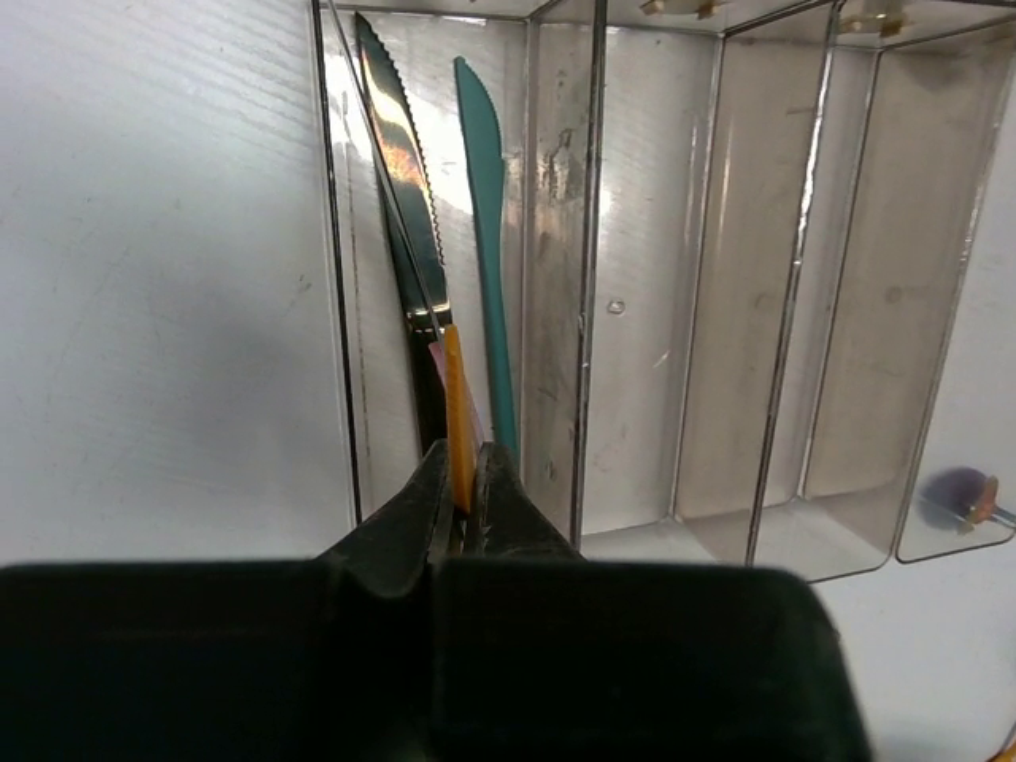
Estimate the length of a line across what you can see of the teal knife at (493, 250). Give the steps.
Real span ≈ 15.8 cm
Opposite edges: (475, 73), (516, 465)
Span in pixels = √((516 − 475)² + (465 − 73)²) = 394 px
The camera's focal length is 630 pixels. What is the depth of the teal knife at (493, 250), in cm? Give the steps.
Depth = focal length × real span ÷ span in pixels = 630 × 15.8 ÷ 394 = 25.3 cm
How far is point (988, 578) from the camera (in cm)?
41.2
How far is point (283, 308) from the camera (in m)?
0.233
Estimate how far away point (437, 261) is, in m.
0.238
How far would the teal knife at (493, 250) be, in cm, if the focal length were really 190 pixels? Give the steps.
Depth = focal length × real span ÷ span in pixels = 190 × 15.8 ÷ 394 = 7.6 cm
